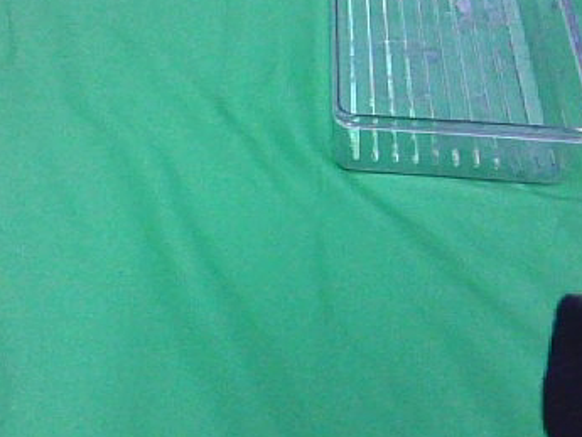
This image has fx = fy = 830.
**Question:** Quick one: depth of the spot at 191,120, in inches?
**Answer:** 19 in or so.

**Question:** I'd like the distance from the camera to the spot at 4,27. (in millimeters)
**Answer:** Somewhere near 499 mm.

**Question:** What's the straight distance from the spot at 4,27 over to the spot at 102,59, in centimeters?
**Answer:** Approximately 7 cm.

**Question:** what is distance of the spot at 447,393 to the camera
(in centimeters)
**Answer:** The spot at 447,393 sits about 39 cm away.

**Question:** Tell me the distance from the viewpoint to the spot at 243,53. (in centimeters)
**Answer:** 50 cm from the camera.

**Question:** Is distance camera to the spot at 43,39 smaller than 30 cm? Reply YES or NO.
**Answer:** NO

